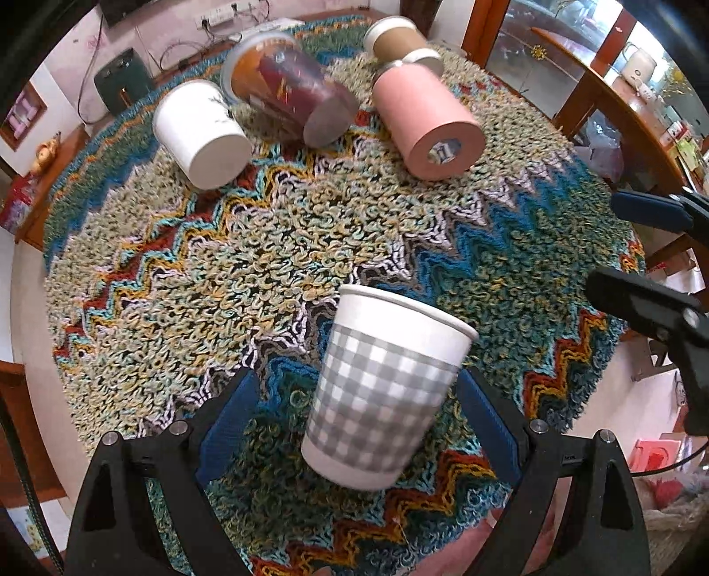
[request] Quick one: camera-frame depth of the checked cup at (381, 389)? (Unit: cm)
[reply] 10 cm
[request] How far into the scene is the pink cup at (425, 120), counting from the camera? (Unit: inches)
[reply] 6 in
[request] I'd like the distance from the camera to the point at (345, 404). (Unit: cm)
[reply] 10 cm
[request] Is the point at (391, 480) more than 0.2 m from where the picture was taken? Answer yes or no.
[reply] no
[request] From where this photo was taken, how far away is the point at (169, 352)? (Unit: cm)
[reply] 16 cm
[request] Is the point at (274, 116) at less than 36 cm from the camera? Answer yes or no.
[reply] yes
